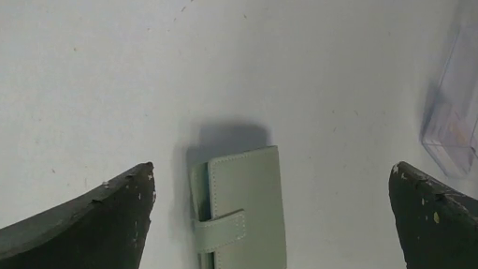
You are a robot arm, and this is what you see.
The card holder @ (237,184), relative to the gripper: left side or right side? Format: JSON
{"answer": "left"}

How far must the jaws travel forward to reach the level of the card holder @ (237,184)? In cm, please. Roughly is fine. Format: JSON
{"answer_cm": 7}

